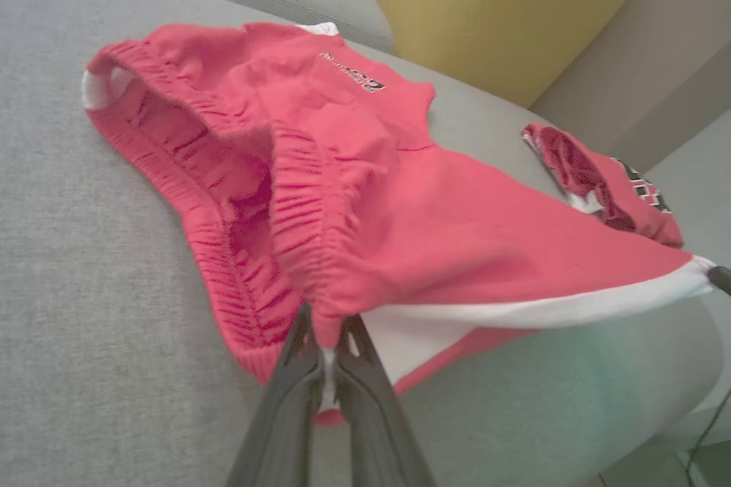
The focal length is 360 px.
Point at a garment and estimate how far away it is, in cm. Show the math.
Location: (611, 191)
Edge pixels: (529, 145), (679, 229)
Size in the image = √((679 - 529)² + (229 - 145)²) = 172 px
Actual size ≈ 18.2 cm
Depth = focal length × actual size / size in the image = 360 × 18.2 / 172 = 38.1 cm
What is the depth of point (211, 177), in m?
0.18
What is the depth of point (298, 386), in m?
0.07
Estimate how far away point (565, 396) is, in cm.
24.8
